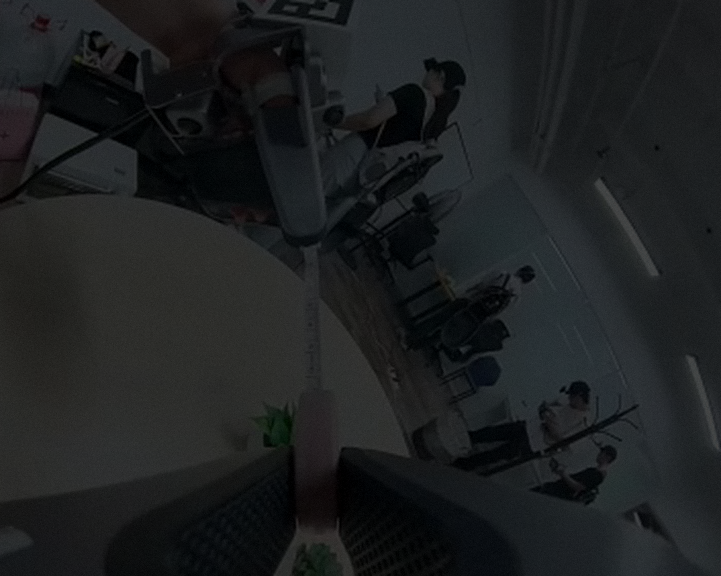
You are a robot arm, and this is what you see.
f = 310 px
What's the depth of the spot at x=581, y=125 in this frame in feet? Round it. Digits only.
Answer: 10
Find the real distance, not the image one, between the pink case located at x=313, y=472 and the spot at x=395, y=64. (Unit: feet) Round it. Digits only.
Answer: 9
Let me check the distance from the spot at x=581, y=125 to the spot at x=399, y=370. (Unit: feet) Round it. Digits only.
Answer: 12
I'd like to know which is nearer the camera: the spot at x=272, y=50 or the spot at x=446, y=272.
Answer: spot at x=272, y=50
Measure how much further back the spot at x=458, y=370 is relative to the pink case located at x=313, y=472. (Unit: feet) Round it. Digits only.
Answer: 14
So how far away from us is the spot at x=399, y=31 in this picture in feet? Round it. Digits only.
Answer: 6
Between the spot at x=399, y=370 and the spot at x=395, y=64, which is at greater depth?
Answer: spot at x=399, y=370
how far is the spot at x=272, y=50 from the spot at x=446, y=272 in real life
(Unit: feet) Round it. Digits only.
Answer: 13
